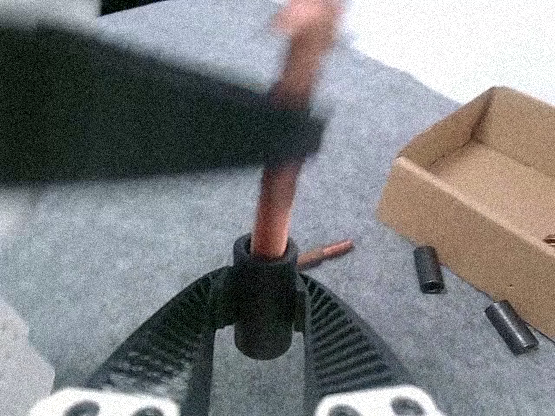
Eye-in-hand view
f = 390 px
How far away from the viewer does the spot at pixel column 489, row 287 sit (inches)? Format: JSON {"value_in": 11.8}
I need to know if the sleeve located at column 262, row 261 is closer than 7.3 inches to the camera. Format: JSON {"value": true}
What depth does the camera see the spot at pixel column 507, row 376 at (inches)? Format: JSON {"value_in": 10.4}
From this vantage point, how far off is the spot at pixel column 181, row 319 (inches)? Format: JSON {"value_in": 3.9}
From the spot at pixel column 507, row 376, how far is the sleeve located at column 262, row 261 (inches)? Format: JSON {"value_in": 9.6}
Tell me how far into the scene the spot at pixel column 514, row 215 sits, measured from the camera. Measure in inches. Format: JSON {"value_in": 14.4}
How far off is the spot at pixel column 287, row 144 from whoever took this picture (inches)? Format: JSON {"value_in": 4.0}
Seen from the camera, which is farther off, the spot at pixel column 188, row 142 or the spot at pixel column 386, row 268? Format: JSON {"value": "spot at pixel column 386, row 268"}
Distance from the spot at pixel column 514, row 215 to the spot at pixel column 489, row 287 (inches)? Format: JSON {"value_in": 4.0}
